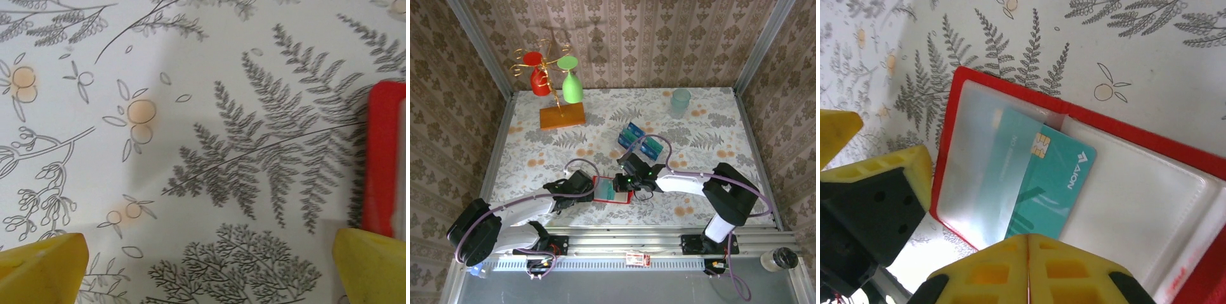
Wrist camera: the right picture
Straight-line distance, point (1064, 160) to the card holder near (1124, 132)?
Options: 3 centimetres | 5 centimetres
Answer:
3 centimetres
What's the distance from my viewpoint to the card holder near (1124, 132)?
Options: 11 centimetres | 6 centimetres | 3 centimetres | 1 centimetre
Answer:
11 centimetres
Determine whether point (1004, 250) is positioned farther from the camera than point (1064, 160).
Options: Yes | No
Answer:
No
For this photo, is point (1176, 84) or point (891, 200) closer to the camera?
Options: point (891, 200) | point (1176, 84)
Answer:
point (1176, 84)
Which is the far one, point (917, 180) or point (1197, 244)?
Options: point (917, 180) | point (1197, 244)
Answer:
point (917, 180)
